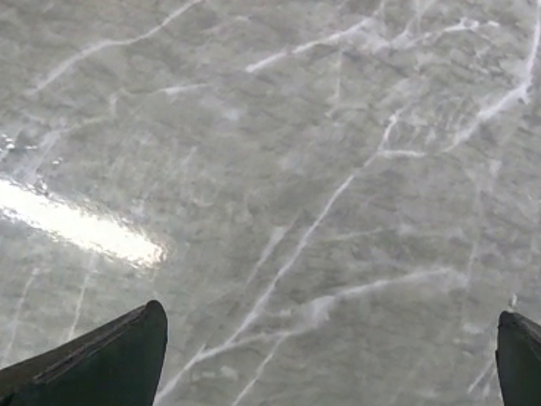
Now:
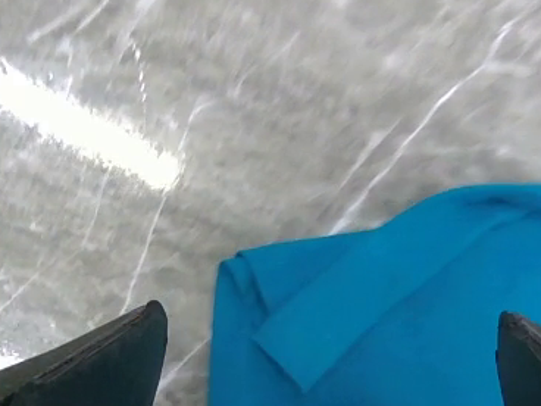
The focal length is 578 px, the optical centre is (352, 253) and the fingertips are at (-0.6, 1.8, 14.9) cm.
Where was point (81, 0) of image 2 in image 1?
out of view
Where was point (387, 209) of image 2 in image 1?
[295, 298]
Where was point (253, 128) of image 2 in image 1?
[158, 239]
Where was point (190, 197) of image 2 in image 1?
[102, 310]
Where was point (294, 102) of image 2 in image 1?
[196, 211]
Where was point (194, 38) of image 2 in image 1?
[97, 167]
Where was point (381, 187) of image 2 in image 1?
[287, 278]
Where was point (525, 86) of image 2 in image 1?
[419, 167]
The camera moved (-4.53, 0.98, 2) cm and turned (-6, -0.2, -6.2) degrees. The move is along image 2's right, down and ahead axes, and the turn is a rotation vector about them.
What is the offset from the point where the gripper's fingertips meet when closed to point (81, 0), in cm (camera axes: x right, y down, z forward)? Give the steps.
Match in image 1: out of view, so can't triangulate
Depth by eye ~ 22.7 cm
Right of the camera ~ -10.8 cm
Down from the camera ~ -10.1 cm
Offset = (right, down, depth) - fingertips = (-10.8, -10.1, 22.7) - (-0.6, 1.8, 14.9) = (-10.2, -11.9, 7.8) cm
Would closing now pinch that exact spot? no
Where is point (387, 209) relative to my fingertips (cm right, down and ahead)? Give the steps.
Match in image 1: (295, 298)
Lens distortion: small
Corrected for the turn = (295, 298) rotated by (6, 0.2, 6.2) degrees = (296, 231)
Shift in x = 296 - 387 = -91 px
Pixels from centre = 296 - 352 = -56 px
Depth = (focal length * move right - pixels from centre * move ahead) / shift = (578 * (-4.53) - (-56) * 2) / (-91) = (-2618.34 - (-112)) / (-91) = -2506.34 / (-91) = 27.5 cm
Right of the camera = (x - centre x) * depth / focal length = (387 - 352) * 27.5 / 578 = 1.7 cm
Down from the camera = (y - centre y) * depth / focal length = (209 - 253) * 27.5 / 578 = -2.1 cm
Offset = (right, down, depth) - fingertips = (1.7, -2.1, 27.5) - (-0.6, 1.8, 14.9) = (2.3, -3.9, 12.6) cm
Would closing now pinch that exact spot? no
